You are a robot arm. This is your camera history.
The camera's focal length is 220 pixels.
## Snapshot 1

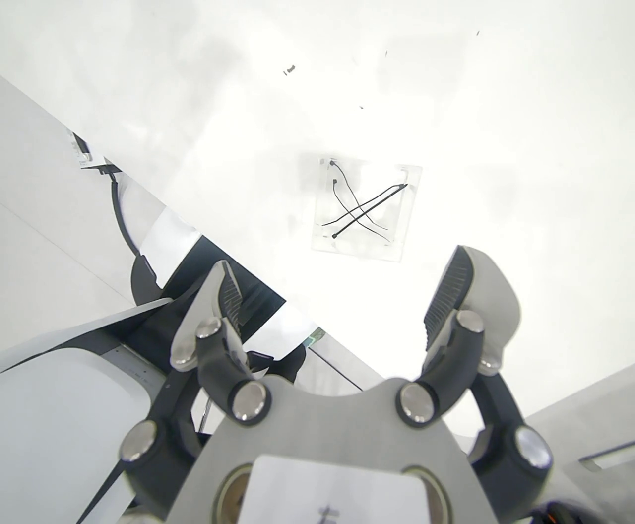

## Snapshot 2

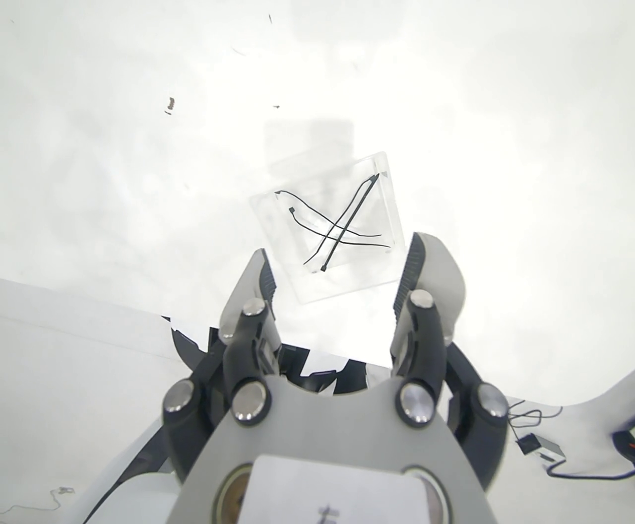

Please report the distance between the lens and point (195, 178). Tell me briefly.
The range from the camera to point (195, 178) is 7.2 inches.

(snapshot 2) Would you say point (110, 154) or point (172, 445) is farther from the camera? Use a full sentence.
As for point (110, 154) and point (172, 445), the farther away is point (110, 154).

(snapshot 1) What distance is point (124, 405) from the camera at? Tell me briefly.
The picture puts point (124, 405) at a depth of 10.9 inches.

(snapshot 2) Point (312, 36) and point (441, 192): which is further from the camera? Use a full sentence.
Given point (312, 36) and point (441, 192), the farther one from the lens is point (441, 192).

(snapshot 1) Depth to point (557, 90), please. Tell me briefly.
The range from the camera to point (557, 90) is 7.8 inches.

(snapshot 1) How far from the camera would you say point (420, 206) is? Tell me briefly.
Point (420, 206) appears at a camera distance of 9.6 inches.

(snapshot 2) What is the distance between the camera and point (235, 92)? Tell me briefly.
The range from the camera to point (235, 92) is 6.2 inches.

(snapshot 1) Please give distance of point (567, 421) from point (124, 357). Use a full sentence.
The direct distance between point (567, 421) and point (124, 357) works out to 74.7 inches.

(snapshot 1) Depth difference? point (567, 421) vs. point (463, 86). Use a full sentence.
The difference in camera distance, point (567, 421) minus point (463, 86), is 36.4 inches.

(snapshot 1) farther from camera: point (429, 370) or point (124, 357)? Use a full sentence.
Of point (429, 370) and point (124, 357), the one with the larger depth is point (124, 357).

